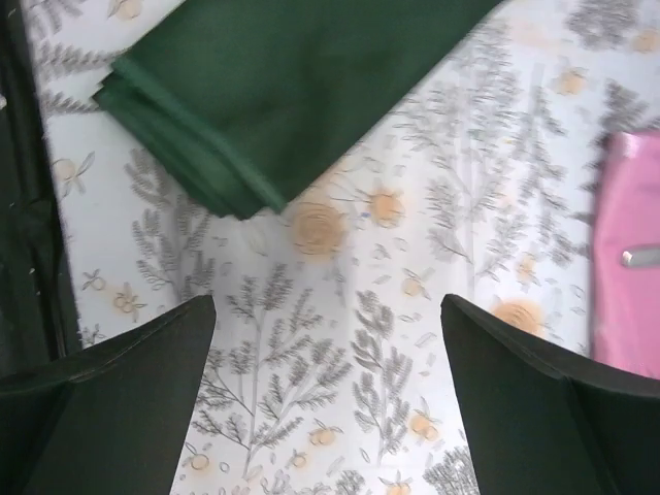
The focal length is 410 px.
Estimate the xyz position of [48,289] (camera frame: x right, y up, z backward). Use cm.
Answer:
(-12.7, -1.7, -18.1)

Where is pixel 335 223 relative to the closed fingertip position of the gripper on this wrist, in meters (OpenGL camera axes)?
(0.004, 0.034, -0.060)

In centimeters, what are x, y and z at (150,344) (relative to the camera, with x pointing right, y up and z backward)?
(-4.4, -2.3, -9.8)

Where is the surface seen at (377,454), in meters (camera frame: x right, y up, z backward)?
(0.029, -0.123, -0.244)

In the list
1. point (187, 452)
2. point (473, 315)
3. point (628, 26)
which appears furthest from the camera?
point (628, 26)

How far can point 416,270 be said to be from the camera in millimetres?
227

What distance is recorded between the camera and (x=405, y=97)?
0.21 metres

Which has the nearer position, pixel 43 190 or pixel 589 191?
pixel 43 190

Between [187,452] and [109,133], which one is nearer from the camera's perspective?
[109,133]

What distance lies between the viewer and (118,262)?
0.608ft

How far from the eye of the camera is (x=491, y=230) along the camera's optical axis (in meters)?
0.24

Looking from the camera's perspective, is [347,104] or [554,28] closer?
[347,104]

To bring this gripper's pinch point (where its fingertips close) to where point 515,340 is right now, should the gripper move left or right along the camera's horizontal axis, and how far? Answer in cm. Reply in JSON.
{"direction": "right", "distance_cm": 4.7}

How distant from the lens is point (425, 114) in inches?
8.32

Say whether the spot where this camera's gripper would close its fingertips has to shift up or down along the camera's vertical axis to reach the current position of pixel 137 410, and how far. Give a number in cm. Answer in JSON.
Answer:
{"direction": "down", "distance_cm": 1.7}

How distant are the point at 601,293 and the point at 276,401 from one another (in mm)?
214

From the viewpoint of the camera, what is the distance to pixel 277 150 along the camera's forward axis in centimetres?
17.0

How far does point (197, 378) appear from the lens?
0.435 ft

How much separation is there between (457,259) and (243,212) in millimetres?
126

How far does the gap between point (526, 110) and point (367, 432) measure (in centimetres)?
20.7

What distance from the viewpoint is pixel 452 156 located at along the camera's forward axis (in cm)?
22.0

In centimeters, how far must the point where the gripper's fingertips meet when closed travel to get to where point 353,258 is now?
7.0

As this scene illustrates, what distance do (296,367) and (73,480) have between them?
0.15m

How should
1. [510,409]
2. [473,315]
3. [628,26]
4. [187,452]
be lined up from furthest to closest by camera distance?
[628,26] → [187,452] → [473,315] → [510,409]

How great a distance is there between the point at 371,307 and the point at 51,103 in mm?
177

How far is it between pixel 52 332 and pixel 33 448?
5.86 inches

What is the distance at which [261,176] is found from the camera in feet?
0.56
